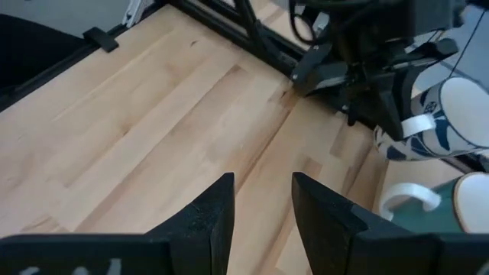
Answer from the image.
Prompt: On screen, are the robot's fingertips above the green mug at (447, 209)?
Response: Yes.

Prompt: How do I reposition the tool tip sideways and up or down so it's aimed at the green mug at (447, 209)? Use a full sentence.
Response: Relative to where the gripper currently aims, the green mug at (447, 209) lies 18.7 cm to the right and 9.2 cm down.

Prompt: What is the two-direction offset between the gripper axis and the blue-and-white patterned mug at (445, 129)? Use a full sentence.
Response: Aligning the claw with the blue-and-white patterned mug at (445, 129) in the gripper frame takes 20.1 cm to the right and 2.5 cm down.

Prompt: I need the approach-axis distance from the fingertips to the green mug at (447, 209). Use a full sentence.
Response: Along the gripper's pointing direction, the green mug at (447, 209) lies ahead of the fingertips by 10.1 cm.

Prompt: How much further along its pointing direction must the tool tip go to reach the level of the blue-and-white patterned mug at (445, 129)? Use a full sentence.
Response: The forward distance from the fingertips along the approach axis to the blue-and-white patterned mug at (445, 129) is 14.6 cm.

